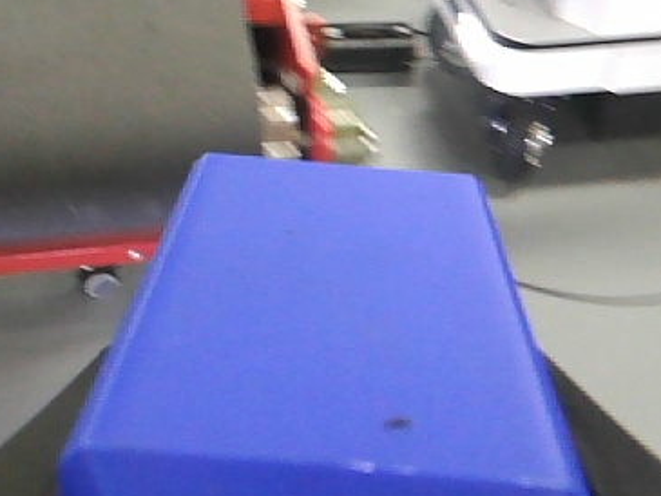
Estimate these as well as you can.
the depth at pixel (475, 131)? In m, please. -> Its depth is about 1.905 metres.
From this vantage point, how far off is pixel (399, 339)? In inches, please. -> Roughly 3.7 inches.
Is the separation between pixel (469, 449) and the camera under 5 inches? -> yes
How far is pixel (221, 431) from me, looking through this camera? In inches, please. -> It's about 3.2 inches away.
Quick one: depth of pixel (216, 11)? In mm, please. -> It's 633 millimetres away.
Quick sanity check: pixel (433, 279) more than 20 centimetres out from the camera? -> no
